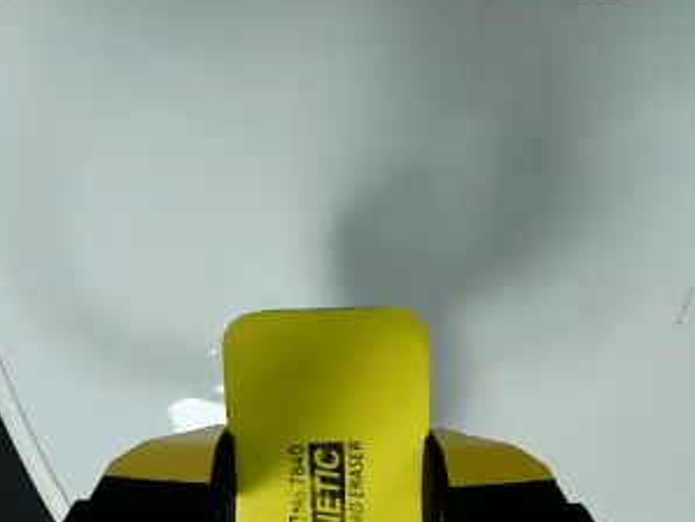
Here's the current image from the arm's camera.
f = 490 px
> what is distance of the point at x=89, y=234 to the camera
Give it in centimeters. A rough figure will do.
Around 21 centimeters.
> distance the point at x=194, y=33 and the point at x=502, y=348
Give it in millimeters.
Close to 195 millimeters.
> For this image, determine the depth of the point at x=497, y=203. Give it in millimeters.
Roughly 198 millimeters from the viewpoint.
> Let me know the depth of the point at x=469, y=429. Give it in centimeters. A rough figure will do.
Estimated at 20 centimeters.
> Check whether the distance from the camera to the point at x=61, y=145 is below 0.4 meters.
Yes
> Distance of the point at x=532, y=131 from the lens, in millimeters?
About 196 millimeters.
